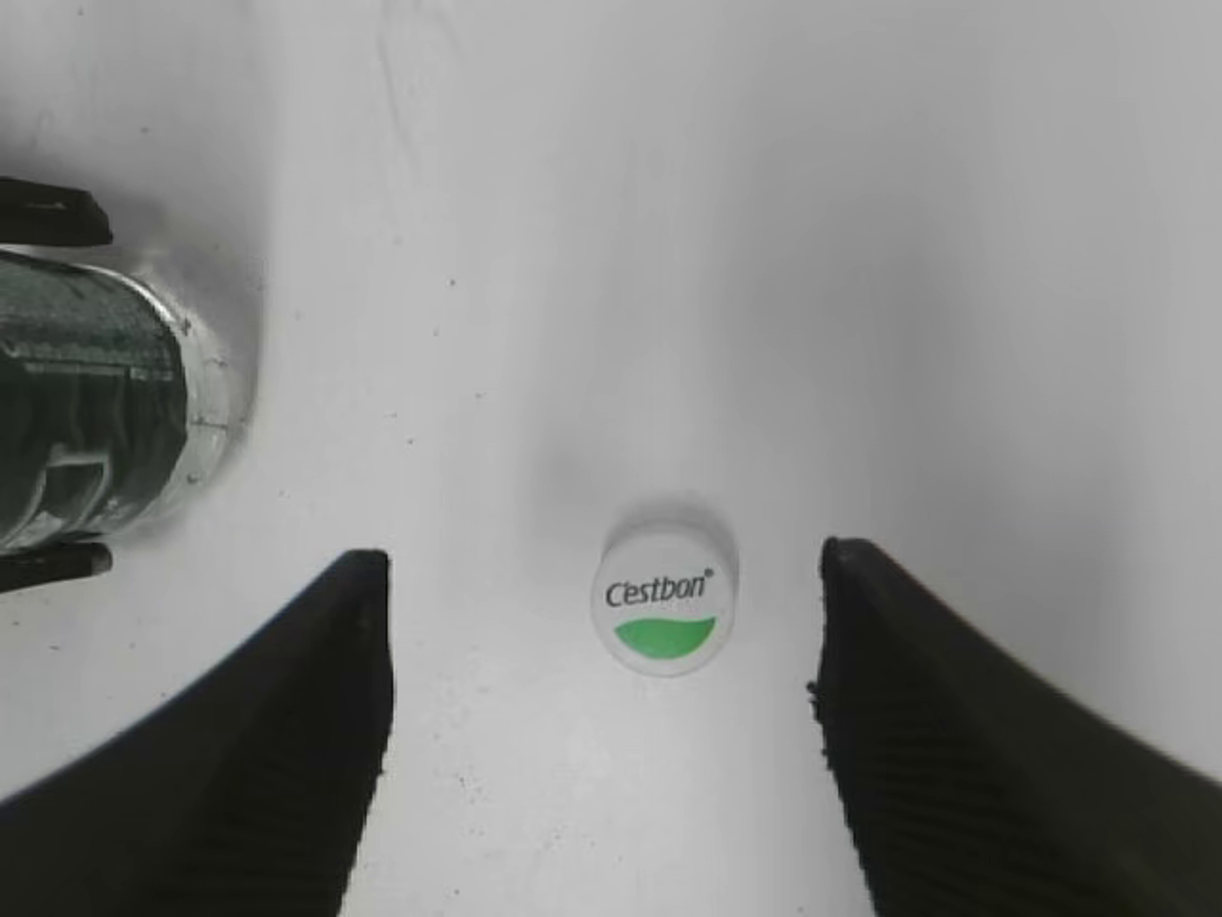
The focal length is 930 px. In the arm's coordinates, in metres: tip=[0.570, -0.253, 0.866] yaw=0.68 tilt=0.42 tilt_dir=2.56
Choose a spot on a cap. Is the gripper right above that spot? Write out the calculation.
Cap: pixel (663, 618)
Going straight down, the gripper lands at: (649, 531)
Offset right in the picture ≈ 0.003 m
Offset up in the picture ≈ -0.018 m
Picture right, in the arm's axes = (cos(yaw), sin(yaw)) = (cos(0.68), sin(0.68)) = (0.778, 0.629)
Picture up, in the arm's axes = (-sin(yaw), cos(yaw)) = (-0.629, 0.778)
Move = offset right × picture right + offset up × picture up = 0.003 × (0.778, 0.629) + (-0.018) × (-0.629, 0.778) = (0.014, -0.012) m
Target = tip + move = (0.570, -0.253) + (0.014, -0.012) = (0.584, -0.265) m
Distance to move = √(0.014² + (-0.012)²) = 0.018 m
Lined up (within 0.02 m)? 0.018 < 0.02, so yes
